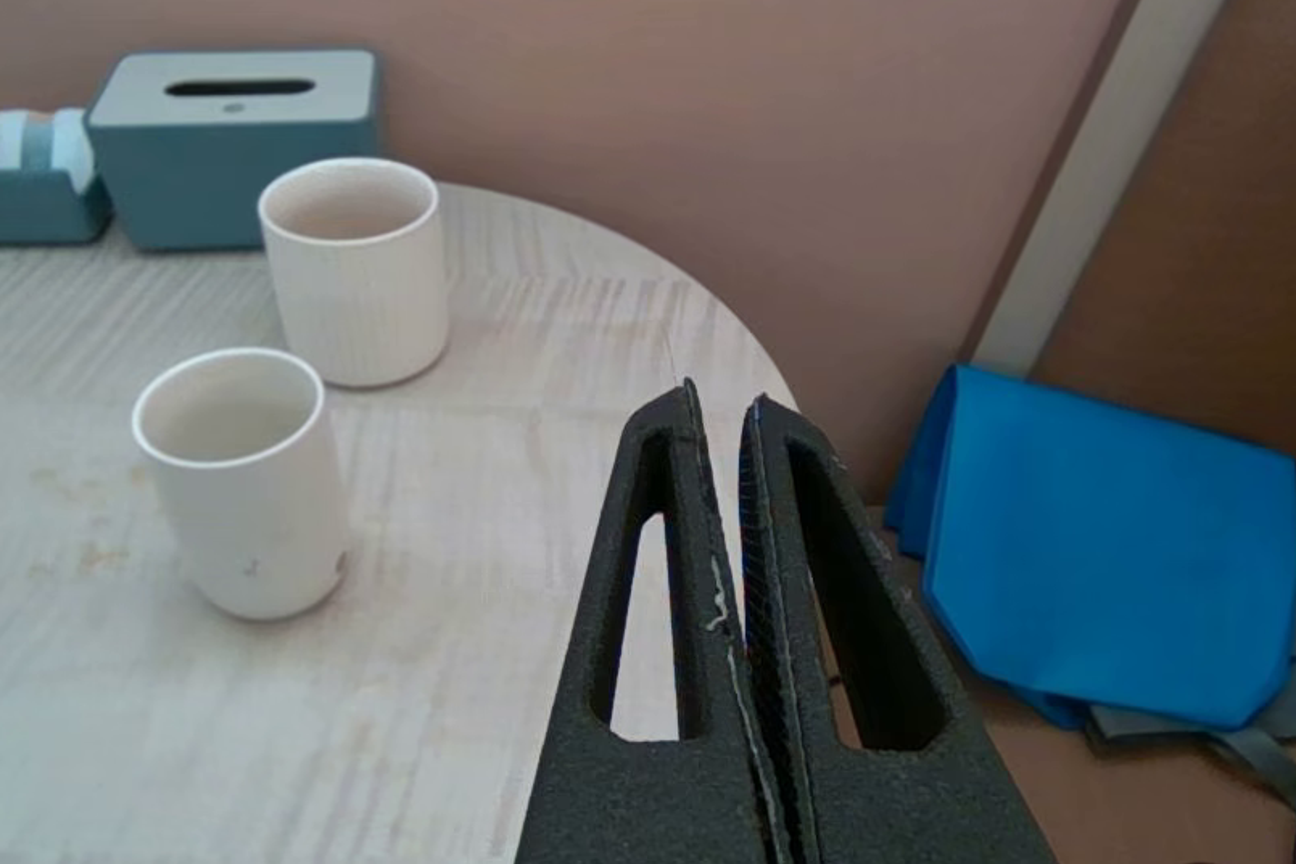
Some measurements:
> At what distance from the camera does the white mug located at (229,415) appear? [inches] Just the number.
17.0
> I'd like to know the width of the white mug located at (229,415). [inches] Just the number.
2.7
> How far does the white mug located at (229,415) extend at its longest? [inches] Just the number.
4.5
